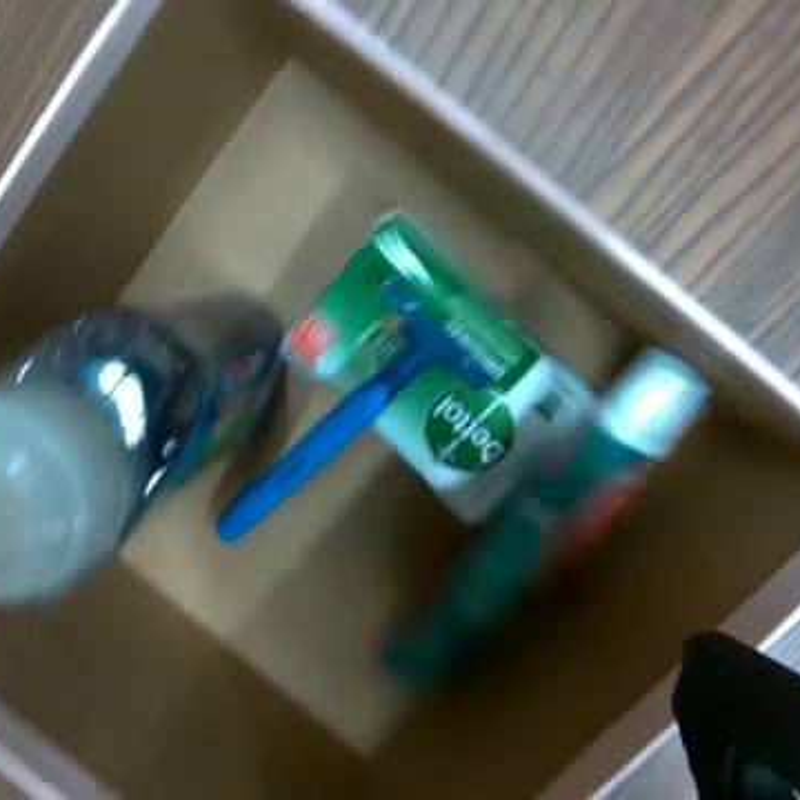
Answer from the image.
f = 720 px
**Question:** Seen from the camera, is the motion left or right when the hand shifts sideways from where the blue razor at [327, 434] is to where the green-and-white packet at [454, 383] is?
**Answer:** right

**Question:** Do you disagree or agree: the gripper isn't to the right of the white cap at [654, 403] in the wrist camera image.
**Answer:** agree

